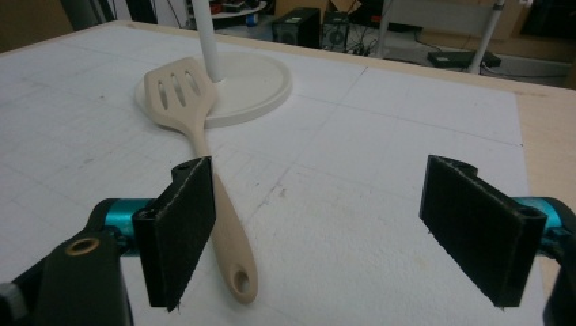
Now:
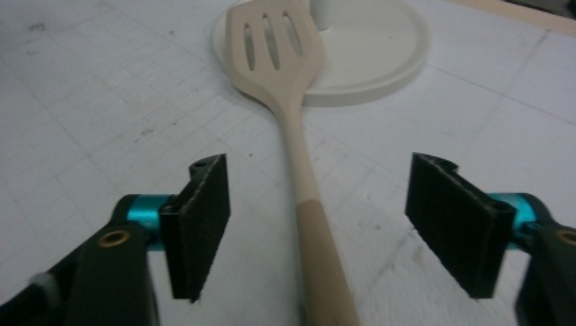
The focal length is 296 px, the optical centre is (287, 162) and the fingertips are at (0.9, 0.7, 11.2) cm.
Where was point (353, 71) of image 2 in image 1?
[239, 102]
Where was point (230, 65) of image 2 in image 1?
[150, 109]
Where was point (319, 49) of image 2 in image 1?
[213, 90]
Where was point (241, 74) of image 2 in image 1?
[158, 113]
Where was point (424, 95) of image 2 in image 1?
[289, 111]
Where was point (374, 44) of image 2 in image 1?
[253, 85]
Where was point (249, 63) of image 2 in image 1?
[164, 105]
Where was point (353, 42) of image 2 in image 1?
[239, 86]
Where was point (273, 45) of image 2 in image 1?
[180, 92]
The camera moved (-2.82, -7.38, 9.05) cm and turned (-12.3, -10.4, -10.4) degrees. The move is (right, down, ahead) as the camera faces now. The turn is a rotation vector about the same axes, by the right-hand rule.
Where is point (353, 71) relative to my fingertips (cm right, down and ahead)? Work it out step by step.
Match in image 1: (239, 102)
Lens distortion: small
With the camera's turn undone = (239, 102) rotated by (12.3, 10.4, 10.4) degrees = (310, 29)
Parallax in x = 310 - 353 = -43 px
Pixels from centre = 310 - 287 = 23 px
Depth = (focal length · move right - pixels from centre · move ahead) / parallax = (296 · (-2.82) - 23 · 9.05) / (-43) = (-834.72 - 208.15) / (-43) = -1042.87 / (-43) = 24.3 cm
Right of the camera = (x - centre x) · depth / focal length = (353 - 287) · 24.3 / 296 = 5.4 cm
Down from the camera = (y - centre y) · depth / focal length = (71 - 162) · 24.3 / 296 = -7.5 cm
From the fingertips = (right, down, depth) - fingertips = (5.4, -7.5, 24.3) - (0.9, 0.7, 11.2) = (4.5, -8.2, 13.1) cm
Between the fingers? no
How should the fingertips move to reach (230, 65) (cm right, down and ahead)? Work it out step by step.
Match in image 1: (150, 109)
Lens distortion: small
With the camera's turn undone = (150, 109) rotated by (12.3, 10.4, 10.4) degrees = (221, 26)
Parallax in y = 26 - 65 = -39 px
Pixels from centre = 26 - 162 = -136 px
Depth = (focal length · move down - pixels from centre · move ahead) / parallax = (296 · (-7.38) - (-136) · 9.05) / (-39) = (-2184.48 - (-1230.8)) / (-39) = -953.68 / (-39) = 24.5 cm
Right of the camera = (x - centre x) · depth / focal length = (230 - 287) · 24.5 / 296 = -4.7 cm
Down from the camera = (y - centre y) · depth / focal length = (65 - 162) · 24.5 / 296 = -8.0 cm
From the fingertips = (right, down, depth) - fingertips = (-4.7, -8.0, 24.5) - (0.9, 0.7, 11.2) = (-5.6, -8.7, 13.3) cm
Between the fingers? no
